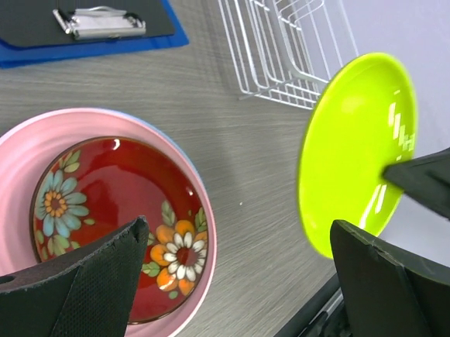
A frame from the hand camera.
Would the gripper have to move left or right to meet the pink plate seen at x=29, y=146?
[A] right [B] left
[B]
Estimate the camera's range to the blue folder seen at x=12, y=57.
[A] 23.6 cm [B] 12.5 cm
[A]
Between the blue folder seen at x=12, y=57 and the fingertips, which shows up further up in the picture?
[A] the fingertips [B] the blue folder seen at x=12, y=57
[B]
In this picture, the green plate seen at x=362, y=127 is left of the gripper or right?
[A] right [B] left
[A]
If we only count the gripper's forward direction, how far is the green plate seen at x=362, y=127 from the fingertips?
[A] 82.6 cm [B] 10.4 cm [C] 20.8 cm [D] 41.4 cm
[B]
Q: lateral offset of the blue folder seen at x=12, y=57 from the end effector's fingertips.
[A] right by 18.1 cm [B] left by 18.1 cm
[B]
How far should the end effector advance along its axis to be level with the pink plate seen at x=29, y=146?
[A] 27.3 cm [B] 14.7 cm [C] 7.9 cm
[C]
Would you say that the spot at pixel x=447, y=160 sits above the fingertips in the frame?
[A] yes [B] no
[A]
